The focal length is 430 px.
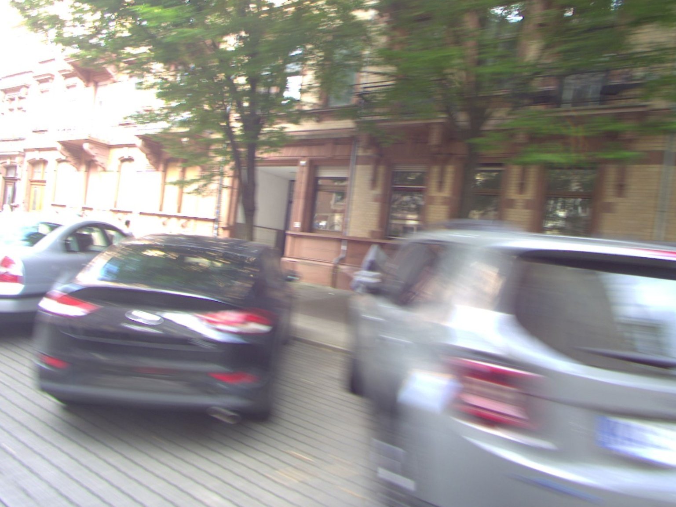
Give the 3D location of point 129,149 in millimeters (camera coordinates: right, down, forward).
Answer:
(-9158, -4386, 19019)

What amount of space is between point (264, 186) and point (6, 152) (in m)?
17.9

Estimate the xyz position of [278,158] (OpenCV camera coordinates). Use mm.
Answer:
(-1989, -3065, 14528)

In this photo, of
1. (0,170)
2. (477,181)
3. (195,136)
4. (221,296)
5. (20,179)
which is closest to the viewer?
(221,296)

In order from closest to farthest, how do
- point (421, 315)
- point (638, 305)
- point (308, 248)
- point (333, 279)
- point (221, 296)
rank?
point (638, 305)
point (421, 315)
point (221, 296)
point (333, 279)
point (308, 248)

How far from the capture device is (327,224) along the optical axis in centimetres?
1539

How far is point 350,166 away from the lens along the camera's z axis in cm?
1337

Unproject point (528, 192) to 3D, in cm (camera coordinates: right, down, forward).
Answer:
(449, -139, 1035)

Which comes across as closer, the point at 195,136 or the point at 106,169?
the point at 195,136

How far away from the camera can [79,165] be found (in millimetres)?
21003

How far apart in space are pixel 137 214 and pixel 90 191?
4.34 metres

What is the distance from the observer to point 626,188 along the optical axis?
933 cm

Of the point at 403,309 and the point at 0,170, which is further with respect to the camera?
the point at 0,170

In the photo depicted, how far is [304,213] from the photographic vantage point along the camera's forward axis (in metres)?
13.9

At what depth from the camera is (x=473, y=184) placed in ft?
25.1

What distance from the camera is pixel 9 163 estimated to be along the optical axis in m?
24.8

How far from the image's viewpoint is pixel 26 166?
78.8ft

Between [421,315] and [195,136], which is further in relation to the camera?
[195,136]

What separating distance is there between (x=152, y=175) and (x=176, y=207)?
2109 millimetres

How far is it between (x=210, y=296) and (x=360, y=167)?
1032 centimetres

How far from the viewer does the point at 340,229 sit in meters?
16.2

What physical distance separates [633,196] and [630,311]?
936 cm

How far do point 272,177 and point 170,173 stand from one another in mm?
4159
